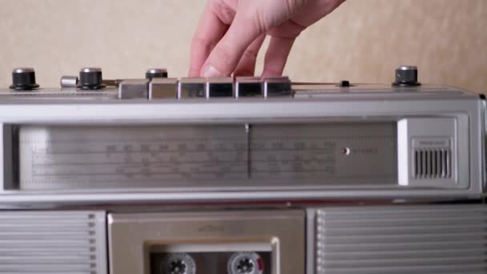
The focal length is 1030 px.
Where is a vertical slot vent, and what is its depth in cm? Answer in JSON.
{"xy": [432, 163], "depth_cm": 65.7}
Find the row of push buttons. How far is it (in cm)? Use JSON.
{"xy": [205, 88], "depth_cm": 65.8}
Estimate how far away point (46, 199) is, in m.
0.650
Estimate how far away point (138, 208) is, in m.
0.652
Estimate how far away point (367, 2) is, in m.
0.962
